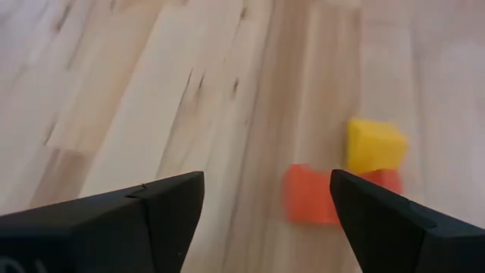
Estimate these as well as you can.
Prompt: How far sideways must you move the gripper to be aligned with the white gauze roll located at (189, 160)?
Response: Not in the image.

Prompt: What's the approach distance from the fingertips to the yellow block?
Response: 47 millimetres.

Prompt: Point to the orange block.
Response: (310, 194)

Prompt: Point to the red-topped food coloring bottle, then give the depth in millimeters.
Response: Not in view.

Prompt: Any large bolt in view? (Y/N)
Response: N.

